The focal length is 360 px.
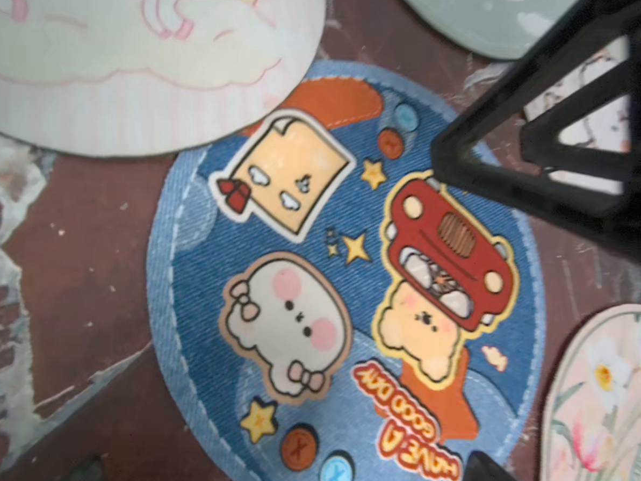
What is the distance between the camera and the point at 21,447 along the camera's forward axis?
91 mm

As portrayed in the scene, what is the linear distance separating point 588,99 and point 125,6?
0.183 meters

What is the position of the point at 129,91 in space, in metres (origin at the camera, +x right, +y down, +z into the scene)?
(-0.069, -0.050, 0.125)

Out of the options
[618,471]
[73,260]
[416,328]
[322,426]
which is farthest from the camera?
[618,471]

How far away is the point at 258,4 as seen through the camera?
0.514ft

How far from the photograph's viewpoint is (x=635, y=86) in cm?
9.0

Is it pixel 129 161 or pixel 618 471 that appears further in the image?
pixel 618 471

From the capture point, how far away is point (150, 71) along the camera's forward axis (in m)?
0.130

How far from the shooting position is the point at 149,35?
133 millimetres

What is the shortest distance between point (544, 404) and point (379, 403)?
3.66 inches

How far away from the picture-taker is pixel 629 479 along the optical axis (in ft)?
0.619

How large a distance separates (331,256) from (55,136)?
10.4cm

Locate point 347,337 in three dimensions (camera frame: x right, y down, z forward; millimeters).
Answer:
(10, 36, 142)

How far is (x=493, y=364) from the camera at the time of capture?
16.9cm

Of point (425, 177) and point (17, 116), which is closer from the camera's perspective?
point (17, 116)

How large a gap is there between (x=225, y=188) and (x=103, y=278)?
0.168ft

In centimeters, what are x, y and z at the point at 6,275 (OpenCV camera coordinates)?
(-9.5, 1.0, 9.9)

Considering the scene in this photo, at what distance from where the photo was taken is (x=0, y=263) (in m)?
0.099

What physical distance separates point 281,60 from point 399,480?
0.164 m

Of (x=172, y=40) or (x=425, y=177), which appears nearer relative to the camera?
(x=172, y=40)

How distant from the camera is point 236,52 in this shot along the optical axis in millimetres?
146

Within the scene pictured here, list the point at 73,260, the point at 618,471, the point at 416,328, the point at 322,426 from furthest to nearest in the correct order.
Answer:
1. the point at 618,471
2. the point at 416,328
3. the point at 322,426
4. the point at 73,260

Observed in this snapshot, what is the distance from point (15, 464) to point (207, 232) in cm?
8.5
